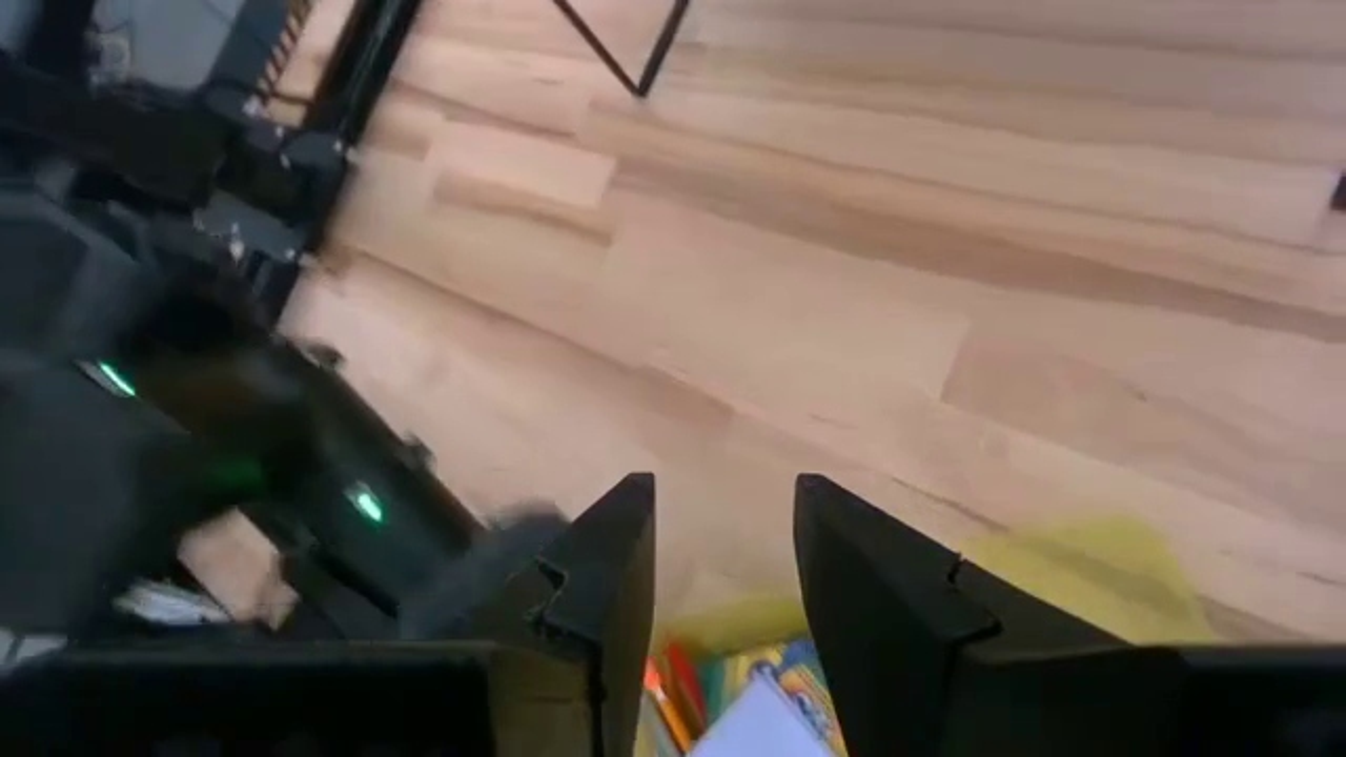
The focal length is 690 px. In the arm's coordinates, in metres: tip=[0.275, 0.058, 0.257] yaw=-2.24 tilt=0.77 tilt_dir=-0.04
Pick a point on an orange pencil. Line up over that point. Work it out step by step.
Orange pencil: pixel (676, 724)
Going straight down, the gripper lands at: (960, 537)
Gap right in the image: about -0.149 m
Gap up in the image: about -0.097 m
Image right, in the arm's axes = (cos(yaw), sin(yaw)) = (cos(-2.24), sin(-2.24)) = (-0.620, -0.784)
Image up, in the arm's axes = (-sin(yaw), cos(yaw)) = (0.784, -0.620)
Move = gap right * image right + gap up * image up = -0.149 * (-0.620, -0.784) + (-0.097) * (0.784, -0.620) = (0.016, 0.177) m
Target = tip + move = (0.275, 0.058) + (0.016, 0.177) = (0.291, 0.235) m
Length of the move = sqrt(0.016^2 + 0.177^2) = 0.178 m
Lined up before moving (within 0.02 m)? 0.178 >= 0.02, so no
